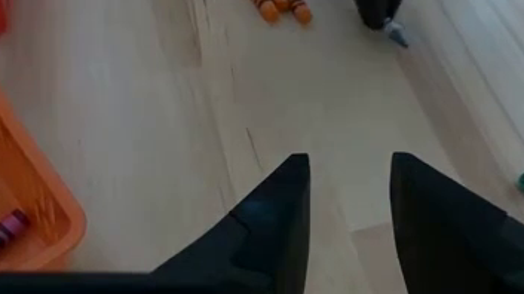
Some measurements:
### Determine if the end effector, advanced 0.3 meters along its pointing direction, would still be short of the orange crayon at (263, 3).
No

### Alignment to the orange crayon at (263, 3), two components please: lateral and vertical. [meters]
0.03 meters left and 0.00 meters up

